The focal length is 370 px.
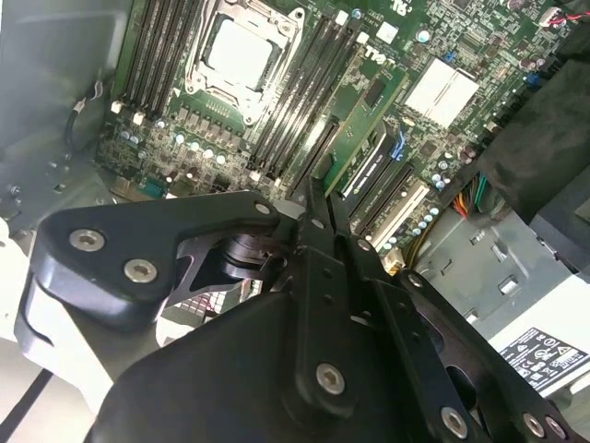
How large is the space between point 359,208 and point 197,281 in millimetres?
270

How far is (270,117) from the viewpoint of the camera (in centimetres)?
32.2

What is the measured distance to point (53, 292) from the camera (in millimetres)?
71

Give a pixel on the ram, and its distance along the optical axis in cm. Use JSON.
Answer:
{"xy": [361, 129], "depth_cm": 16.6}

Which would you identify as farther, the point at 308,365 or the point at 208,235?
the point at 208,235

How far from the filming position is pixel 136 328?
0.073 metres

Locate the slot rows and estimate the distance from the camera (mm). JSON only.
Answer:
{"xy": [295, 102], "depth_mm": 313}

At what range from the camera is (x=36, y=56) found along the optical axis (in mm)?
211

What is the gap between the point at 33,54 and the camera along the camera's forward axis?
20.7 cm

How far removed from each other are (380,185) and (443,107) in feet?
0.290

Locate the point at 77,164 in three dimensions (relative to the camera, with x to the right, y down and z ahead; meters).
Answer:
(-0.182, -0.046, 0.306)

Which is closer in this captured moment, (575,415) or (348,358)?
(348,358)

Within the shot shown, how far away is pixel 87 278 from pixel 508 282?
266 millimetres

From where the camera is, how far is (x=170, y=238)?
3.40 inches

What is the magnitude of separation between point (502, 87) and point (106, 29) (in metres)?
0.316

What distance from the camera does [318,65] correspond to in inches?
11.65

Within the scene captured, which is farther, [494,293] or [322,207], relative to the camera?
[494,293]

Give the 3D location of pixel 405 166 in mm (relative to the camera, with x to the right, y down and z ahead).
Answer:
(102, -48, 335)

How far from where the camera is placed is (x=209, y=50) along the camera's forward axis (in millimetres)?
292
